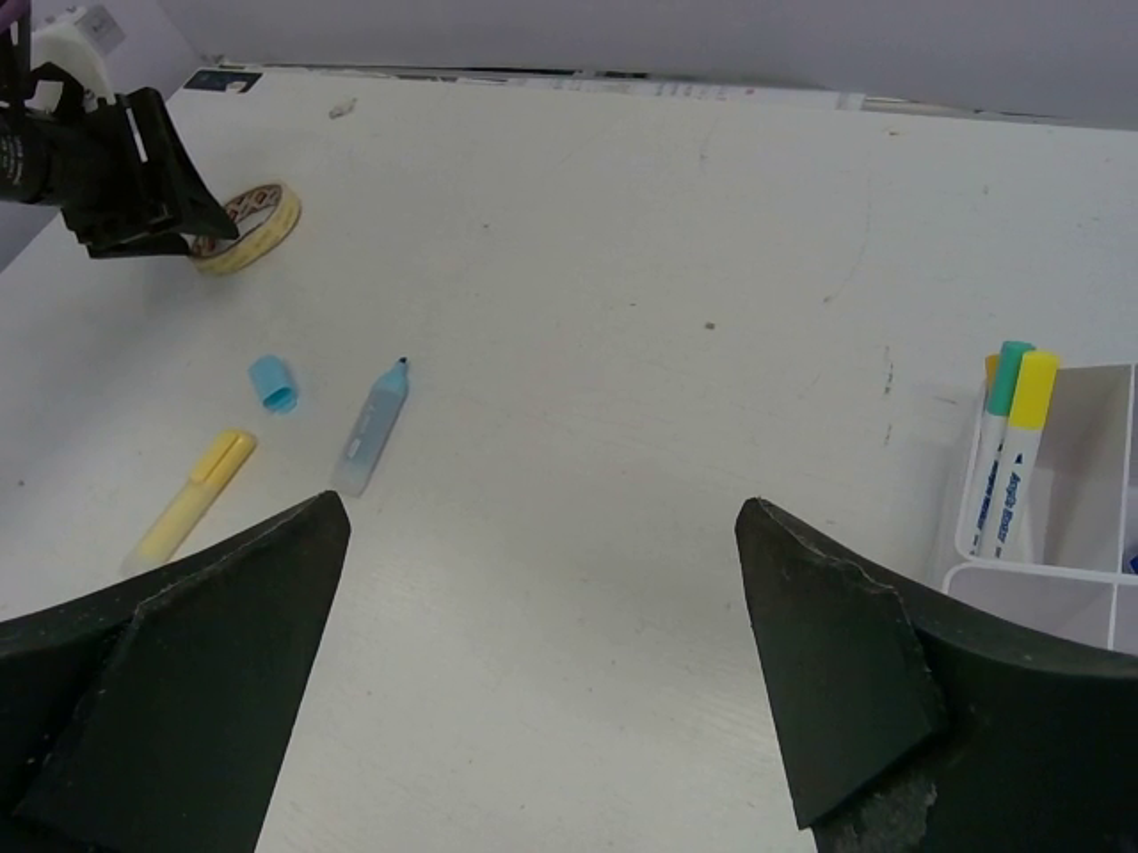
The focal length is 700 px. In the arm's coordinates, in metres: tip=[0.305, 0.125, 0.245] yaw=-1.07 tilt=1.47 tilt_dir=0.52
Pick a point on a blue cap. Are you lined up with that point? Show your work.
Blue cap: pixel (272, 382)
Where the gripper would land, going straight down: (671, 725)
Gap right in the image ≈ -0.262 m
Gap up in the image ≈ 0.234 m
Image right, in the arm's axes = (cos(yaw), sin(yaw)) = (cos(-1.07), sin(-1.07)) = (0.480, -0.877)
Image up, in the arm's axes = (-sin(yaw), cos(yaw)) = (0.877, 0.480)
Move = gap right × image right + gap up × image up = -0.262 × (0.480, -0.877) + 0.234 × (0.877, 0.480) = (0.079, 0.342) m
New position = tip + move = (0.305, 0.125) + (0.079, 0.342) = (0.384, 0.467) m
Length of the move = √(0.079² + 0.342²) = 0.351 m
Lined up (within 0.02 m)? 0.351 ≥ 0.02, so no
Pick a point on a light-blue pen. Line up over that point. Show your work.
Light-blue pen: pixel (370, 427)
Where the gripper would land, going straight down: (671, 725)
Gap right in the image ≈ -0.180 m
Gap up in the image ≈ 0.187 m
Image right, in the arm's axes = (cos(yaw), sin(yaw)) = (cos(-1.07), sin(-1.07)) = (0.480, -0.877)
Image up, in the arm's axes = (-sin(yaw), cos(yaw)) = (0.877, 0.480)
Move = gap right × image right + gap up × image up = -0.180 × (0.480, -0.877) + 0.187 × (0.877, 0.480) = (0.078, 0.248) m
New position = tip + move = (0.305, 0.125) + (0.078, 0.248) = (0.383, 0.373) m
Length of the move = √(0.078² + 0.248²) = 0.260 m
Lined up already (within 0.02 m)? 0.260 ≥ 0.02, so no
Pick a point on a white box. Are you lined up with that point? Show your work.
White box: pixel (1041, 573)
Where the gripper would land, going straight down: (671, 725)
Gap right in the image ≈ 0.146 m
Gap up in the image ≈ 0.028 m
Image right, in the arm's axes = (cos(yaw), sin(yaw)) = (cos(-1.07), sin(-1.07)) = (0.480, -0.877)
Image up, in the arm's axes = (-sin(yaw), cos(yaw)) = (0.877, 0.480)
Move = gap right × image right + gap up × image up = 0.146 × (0.480, -0.877) + 0.028 × (0.877, 0.480) = (0.095, -0.115) m
New position = tip + move = (0.305, 0.125) + (0.095, -0.115) = (0.400, 0.010) m
Length of the move = √(0.095² + (-0.115)²) = 0.149 m
Lined up (within 0.02 m)? 0.149 ≥ 0.02, so no
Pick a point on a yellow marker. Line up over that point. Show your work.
Yellow marker: pixel (192, 502)
Where the gripper would land, going straight down: (671, 725)
Gap right in the image ≈ -0.308 m
Gap up in the image ≈ 0.150 m
Image right, in the arm's axes = (cos(yaw), sin(yaw)) = (cos(-1.07), sin(-1.07)) = (0.480, -0.877)
Image up, in the arm's axes = (-sin(yaw), cos(yaw)) = (0.877, 0.480)
Move = gap right × image right + gap up × image up = -0.308 × (0.480, -0.877) + 0.150 × (0.877, 0.480) = (-0.016, 0.342) m
New position = tip + move = (0.305, 0.125) + (-0.016, 0.342) = (0.289, 0.467) m
Length of the move = √((-0.016)² + 0.342²) = 0.342 m
Lined up already (within 0.02 m)? 0.342 ≥ 0.02, so no
